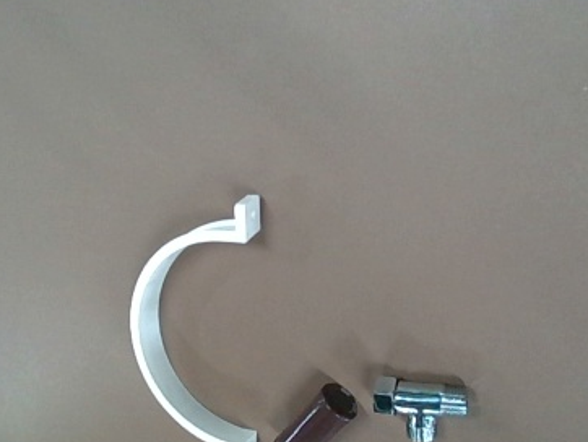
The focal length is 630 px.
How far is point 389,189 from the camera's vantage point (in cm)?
38.0

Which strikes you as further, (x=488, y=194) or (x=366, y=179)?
(x=366, y=179)

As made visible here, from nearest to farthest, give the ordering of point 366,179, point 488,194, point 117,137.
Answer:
point 488,194
point 366,179
point 117,137

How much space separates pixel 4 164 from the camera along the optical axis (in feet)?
1.60

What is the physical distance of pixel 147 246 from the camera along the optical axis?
453mm

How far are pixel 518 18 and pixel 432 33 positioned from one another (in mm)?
46

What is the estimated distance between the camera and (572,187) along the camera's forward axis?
34.1 centimetres

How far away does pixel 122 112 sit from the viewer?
43.9 cm

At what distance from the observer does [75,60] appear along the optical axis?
445mm

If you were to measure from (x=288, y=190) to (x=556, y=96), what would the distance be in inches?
6.54

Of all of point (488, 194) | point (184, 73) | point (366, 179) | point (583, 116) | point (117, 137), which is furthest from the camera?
point (117, 137)

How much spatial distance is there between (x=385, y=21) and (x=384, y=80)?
0.03 metres

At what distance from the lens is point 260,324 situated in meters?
0.43

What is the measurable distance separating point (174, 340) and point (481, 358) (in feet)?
0.72

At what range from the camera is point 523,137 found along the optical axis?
34.6 cm

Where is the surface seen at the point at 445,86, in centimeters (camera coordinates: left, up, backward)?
(-8.6, 7.5, -35.7)

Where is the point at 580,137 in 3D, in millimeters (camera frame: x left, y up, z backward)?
(-154, 45, -336)

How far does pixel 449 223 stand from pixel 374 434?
155 mm

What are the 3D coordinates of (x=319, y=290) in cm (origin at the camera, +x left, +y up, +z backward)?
(-1.7, -4.6, -41.0)

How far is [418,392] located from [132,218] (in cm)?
23.1

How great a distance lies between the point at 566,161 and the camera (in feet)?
1.12

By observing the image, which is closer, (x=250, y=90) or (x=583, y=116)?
(x=583, y=116)

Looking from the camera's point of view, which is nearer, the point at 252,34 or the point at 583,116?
the point at 583,116
